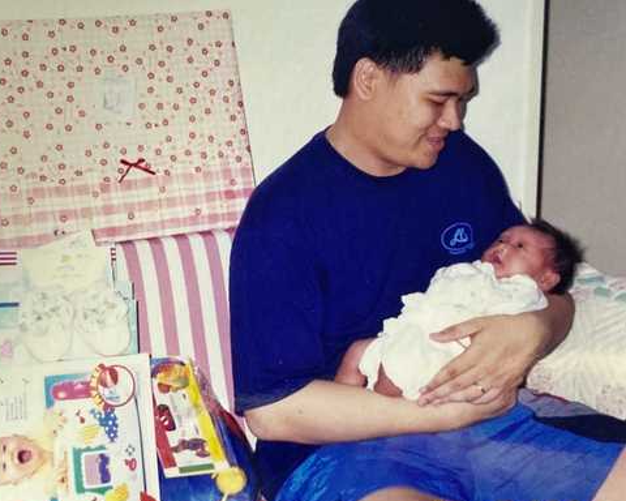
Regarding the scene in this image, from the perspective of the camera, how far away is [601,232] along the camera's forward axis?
105 inches

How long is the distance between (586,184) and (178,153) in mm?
1410

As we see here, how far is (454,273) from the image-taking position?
4.73ft

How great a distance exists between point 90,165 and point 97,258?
0.78 feet

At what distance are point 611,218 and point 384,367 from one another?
4.95ft

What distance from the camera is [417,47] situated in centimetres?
137

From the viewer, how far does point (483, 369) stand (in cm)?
132

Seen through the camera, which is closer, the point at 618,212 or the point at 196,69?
the point at 196,69

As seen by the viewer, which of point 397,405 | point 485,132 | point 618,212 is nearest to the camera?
point 397,405

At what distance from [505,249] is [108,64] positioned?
0.84 m

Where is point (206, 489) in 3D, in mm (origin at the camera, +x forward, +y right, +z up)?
(1446, -175, -394)

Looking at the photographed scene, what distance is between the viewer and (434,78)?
4.55 ft

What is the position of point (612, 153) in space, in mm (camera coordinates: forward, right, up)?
(2575, 859, 279)

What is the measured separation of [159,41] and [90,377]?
700 mm

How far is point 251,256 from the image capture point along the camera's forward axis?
1369mm

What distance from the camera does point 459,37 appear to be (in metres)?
1.38

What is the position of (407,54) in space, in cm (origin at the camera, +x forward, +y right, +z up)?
(138, 15, 30)

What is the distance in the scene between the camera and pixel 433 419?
131 centimetres

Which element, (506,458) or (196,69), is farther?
(196,69)

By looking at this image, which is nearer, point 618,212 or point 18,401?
point 18,401

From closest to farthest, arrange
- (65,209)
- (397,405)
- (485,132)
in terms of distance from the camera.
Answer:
1. (397,405)
2. (65,209)
3. (485,132)

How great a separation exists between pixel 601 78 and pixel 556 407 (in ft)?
4.55

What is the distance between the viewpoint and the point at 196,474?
1.46m
